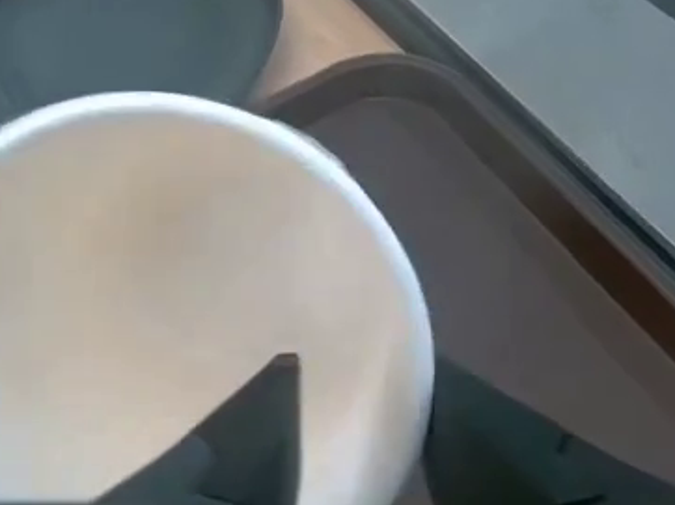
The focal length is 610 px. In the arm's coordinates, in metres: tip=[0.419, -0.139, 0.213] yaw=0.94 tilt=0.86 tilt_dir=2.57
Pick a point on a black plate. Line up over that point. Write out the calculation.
Black plate: at (49, 30)
Spot straight below the gripper: (358, 392)
Offset right in the picture ~ -0.212 m
Offset up in the picture ~ 0.349 m
Picture right, in the arm's axes = (cos(yaw), sin(yaw)) = (cos(0.94), sin(0.94)) = (0.590, 0.808)
Picture up, in the arm's axes = (-sin(yaw), cos(yaw)) = (-0.808, 0.590)
Move = offset right * picture right + offset up * picture up = -0.212 * (0.590, 0.808) + 0.349 * (-0.808, 0.590) = (-0.407, 0.035) m
Goal = tip + move = (0.419, -0.139) + (-0.407, 0.035) = (0.012, -0.104) m
Distance to move = sqrt((-0.407)**2 + 0.035**2) = 0.409 m
Already lined up (within 0.02 m)? 0.409 >= 0.02, so no
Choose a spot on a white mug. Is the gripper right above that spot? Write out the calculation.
White mug: at (148, 245)
Spot straight below the gripper: (358, 392)
Offset right in the picture ~ -0.039 m
Offset up in the picture ~ 0.026 m
Picture right, in the arm's axes = (cos(yaw), sin(yaw)) = (cos(0.94), sin(0.94)) = (0.590, 0.808)
Picture up, in the arm's axes = (-sin(yaw), cos(yaw)) = (-0.808, 0.590)
Move = offset right * picture right + offset up * picture up = -0.039 * (0.590, 0.808) + 0.026 * (-0.808, 0.590) = (-0.044, -0.016) m
Goal = tip + move = (0.419, -0.139) + (-0.044, -0.016) = (0.375, -0.155) m
Distance to move = sqrt((-0.044)**2 + (-0.016)**2) = 0.047 m
Lined up (within 0.02 m)? 0.047 >= 0.02, so no
